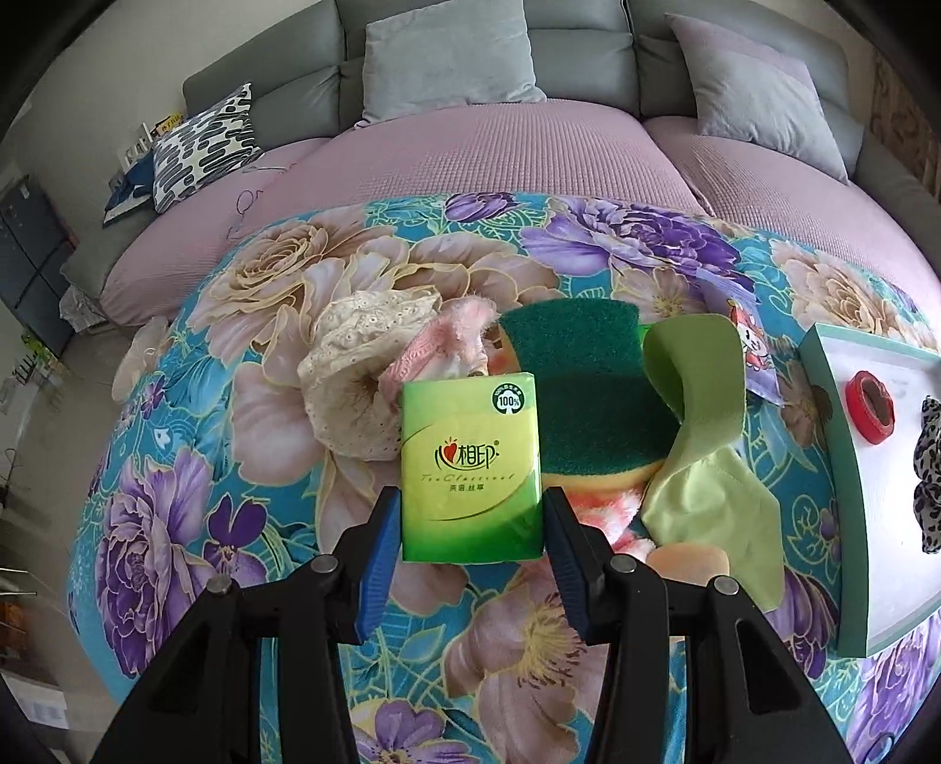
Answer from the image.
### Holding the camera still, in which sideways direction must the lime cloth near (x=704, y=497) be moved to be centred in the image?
left

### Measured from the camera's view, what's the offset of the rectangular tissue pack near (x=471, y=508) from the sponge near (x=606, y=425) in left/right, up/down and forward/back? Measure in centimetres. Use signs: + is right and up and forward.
-5.2, -2.5, -2.3

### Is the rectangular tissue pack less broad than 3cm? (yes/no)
no

